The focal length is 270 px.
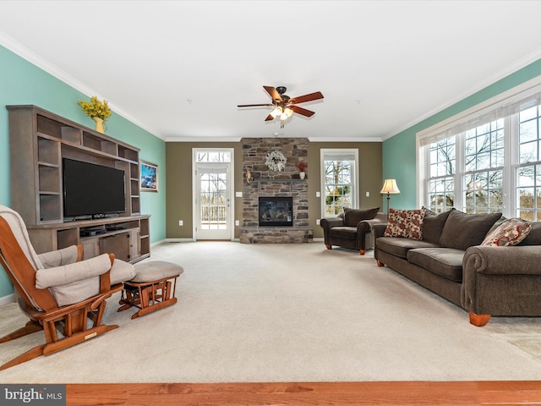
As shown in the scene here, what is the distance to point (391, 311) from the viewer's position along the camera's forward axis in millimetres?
2389

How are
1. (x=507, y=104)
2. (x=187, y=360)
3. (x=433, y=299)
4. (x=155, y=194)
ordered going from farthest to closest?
1. (x=155, y=194)
2. (x=507, y=104)
3. (x=433, y=299)
4. (x=187, y=360)

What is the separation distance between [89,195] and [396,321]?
3.73 meters

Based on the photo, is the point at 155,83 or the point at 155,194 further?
the point at 155,194

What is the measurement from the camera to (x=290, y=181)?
6.72 metres

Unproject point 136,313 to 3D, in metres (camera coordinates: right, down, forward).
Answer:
(-1.15, 0.95, 2.30)

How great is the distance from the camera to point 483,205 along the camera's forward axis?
3883mm

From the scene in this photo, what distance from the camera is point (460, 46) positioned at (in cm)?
277

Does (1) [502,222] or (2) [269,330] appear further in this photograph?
(1) [502,222]

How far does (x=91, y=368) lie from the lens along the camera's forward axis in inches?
62.7

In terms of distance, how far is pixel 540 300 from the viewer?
2.07 metres

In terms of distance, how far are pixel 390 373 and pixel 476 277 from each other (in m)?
1.17

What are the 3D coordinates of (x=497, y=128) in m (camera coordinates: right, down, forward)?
(3.05, -1.01, 3.60)

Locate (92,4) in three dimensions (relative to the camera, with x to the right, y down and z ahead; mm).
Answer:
(-1423, -1585, 2145)

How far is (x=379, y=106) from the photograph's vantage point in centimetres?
457

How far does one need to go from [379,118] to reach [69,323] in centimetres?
548

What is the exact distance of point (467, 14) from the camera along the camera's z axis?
229 centimetres

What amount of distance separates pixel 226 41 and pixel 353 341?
287 cm

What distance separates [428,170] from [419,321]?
3798mm

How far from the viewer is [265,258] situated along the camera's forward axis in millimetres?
4684

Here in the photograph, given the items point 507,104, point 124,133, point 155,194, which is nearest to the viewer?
point 507,104

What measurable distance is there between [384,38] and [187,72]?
2.23m
